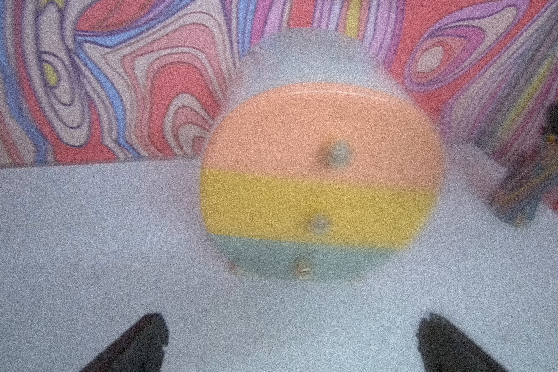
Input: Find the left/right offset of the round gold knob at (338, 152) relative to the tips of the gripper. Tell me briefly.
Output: Just about 3.3 cm right.
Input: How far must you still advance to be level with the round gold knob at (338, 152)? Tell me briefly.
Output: Roughly 11.2 cm ahead of the tips.
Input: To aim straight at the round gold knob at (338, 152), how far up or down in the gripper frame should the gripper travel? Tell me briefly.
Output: Around 1.6 cm up, I think.
